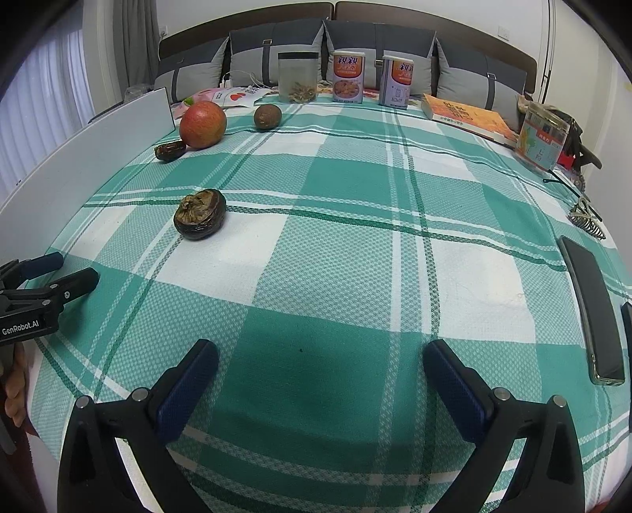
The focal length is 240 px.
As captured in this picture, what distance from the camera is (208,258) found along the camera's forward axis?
0.146 m

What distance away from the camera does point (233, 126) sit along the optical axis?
31.7 centimetres

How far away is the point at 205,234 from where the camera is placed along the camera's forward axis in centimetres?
15.3

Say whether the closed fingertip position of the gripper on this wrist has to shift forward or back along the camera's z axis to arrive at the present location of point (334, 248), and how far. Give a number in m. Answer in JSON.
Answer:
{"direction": "forward", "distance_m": 0.022}

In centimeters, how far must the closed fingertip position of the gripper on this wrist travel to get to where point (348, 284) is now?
3.3

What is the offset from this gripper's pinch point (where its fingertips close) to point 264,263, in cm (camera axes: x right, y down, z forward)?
(-3.4, -4.1, 1.4)

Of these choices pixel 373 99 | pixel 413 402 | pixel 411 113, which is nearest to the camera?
pixel 413 402

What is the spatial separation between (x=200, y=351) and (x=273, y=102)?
0.515m

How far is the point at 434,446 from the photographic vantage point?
0.078 meters

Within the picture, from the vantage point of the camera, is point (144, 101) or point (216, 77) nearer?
point (144, 101)

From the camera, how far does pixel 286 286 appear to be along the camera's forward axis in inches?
5.23

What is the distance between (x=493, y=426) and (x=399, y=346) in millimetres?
66

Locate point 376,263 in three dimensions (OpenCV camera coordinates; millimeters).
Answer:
(34, -5, 143)

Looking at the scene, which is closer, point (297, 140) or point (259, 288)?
point (259, 288)

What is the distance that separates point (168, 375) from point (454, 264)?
167 millimetres

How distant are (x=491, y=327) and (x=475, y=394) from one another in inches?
2.78

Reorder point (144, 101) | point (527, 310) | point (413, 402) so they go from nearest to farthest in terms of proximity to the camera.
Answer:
1. point (413, 402)
2. point (527, 310)
3. point (144, 101)

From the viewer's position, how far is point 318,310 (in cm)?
12.4

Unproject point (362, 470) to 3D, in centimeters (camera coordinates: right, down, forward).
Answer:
(1.8, 8.2, 7.4)

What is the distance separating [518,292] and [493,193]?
132 millimetres

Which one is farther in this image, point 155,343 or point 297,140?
point 297,140

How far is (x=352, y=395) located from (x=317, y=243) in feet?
0.308

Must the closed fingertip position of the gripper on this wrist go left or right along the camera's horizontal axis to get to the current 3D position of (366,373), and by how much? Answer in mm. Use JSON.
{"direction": "right", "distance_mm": 20}

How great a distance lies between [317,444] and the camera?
0.082m

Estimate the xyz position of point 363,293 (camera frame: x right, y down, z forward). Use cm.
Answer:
(2.4, 1.2, 13.0)

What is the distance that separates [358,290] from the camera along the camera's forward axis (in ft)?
0.430

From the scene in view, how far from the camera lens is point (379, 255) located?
14.7cm
